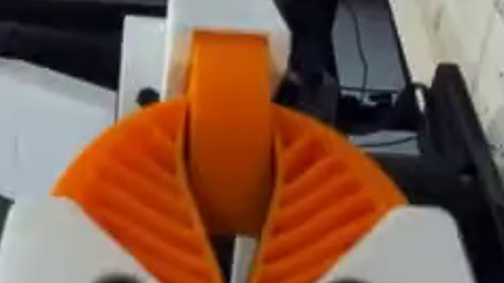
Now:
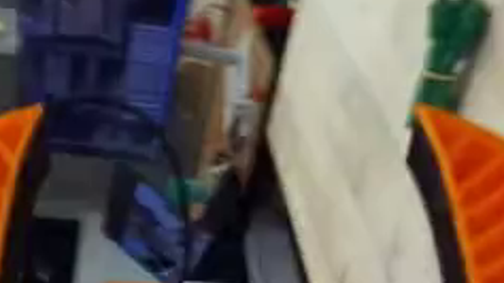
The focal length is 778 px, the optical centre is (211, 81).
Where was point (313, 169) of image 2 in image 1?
out of view
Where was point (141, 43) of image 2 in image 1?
out of view
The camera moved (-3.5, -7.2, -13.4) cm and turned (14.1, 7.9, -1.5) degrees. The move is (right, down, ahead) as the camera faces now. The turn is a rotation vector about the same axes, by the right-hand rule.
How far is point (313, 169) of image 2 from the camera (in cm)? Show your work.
Same point in image 1: out of view, so can't triangulate
Depth by eye ~ 75.6 cm
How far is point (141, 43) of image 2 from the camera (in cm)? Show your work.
Same point in image 1: out of view, so can't triangulate
Depth by eye ~ 129.7 cm
